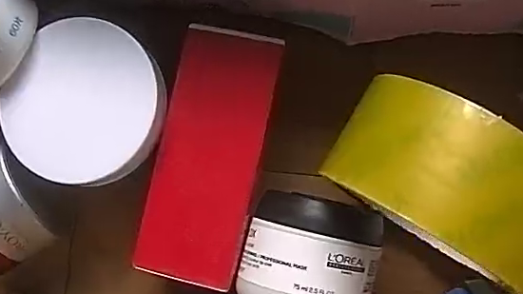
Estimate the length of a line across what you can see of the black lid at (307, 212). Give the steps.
Physical span: about 5.1 cm
Opposite edges: (258, 202), (382, 229)
Span in the image = sqrt((382 - 258)^2 + (229 - 202)^2) = 127 px
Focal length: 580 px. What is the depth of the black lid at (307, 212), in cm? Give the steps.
Depth = focal length * physical span / span in the image = 580 * 5.1 / 127 = 23.3 cm
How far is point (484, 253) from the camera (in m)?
0.16
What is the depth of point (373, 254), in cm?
21.4
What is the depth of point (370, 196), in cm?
17.8
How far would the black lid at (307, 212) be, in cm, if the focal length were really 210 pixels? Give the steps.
Depth = focal length * physical span / span in the image = 210 * 5.1 / 127 = 8.4 cm
